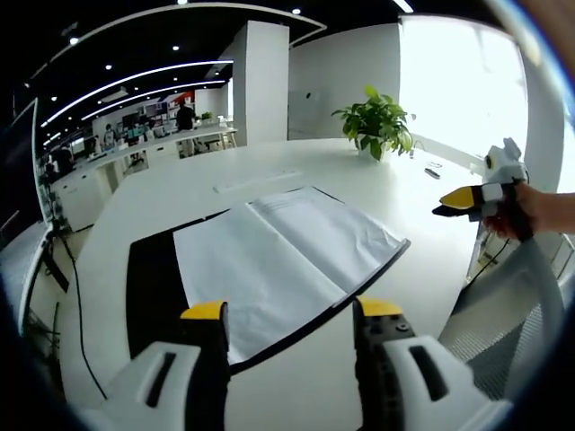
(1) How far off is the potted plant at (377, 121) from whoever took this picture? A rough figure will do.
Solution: 696 millimeters
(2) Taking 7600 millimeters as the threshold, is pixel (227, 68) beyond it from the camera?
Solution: no
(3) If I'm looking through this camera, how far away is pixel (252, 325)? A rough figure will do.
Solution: 190 millimeters
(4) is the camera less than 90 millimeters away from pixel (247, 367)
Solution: no
